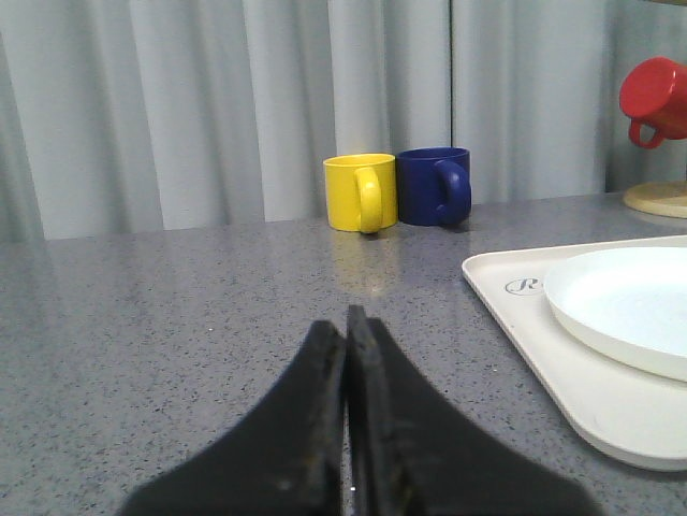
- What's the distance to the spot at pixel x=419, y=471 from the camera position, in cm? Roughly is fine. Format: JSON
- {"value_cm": 6}
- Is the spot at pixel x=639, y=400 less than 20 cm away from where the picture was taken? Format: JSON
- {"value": false}
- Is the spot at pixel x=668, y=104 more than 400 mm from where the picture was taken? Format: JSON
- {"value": true}
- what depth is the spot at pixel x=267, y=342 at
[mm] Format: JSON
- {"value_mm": 373}
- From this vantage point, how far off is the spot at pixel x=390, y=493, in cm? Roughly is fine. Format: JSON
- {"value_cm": 7}
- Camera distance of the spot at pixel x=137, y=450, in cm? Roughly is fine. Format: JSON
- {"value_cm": 27}
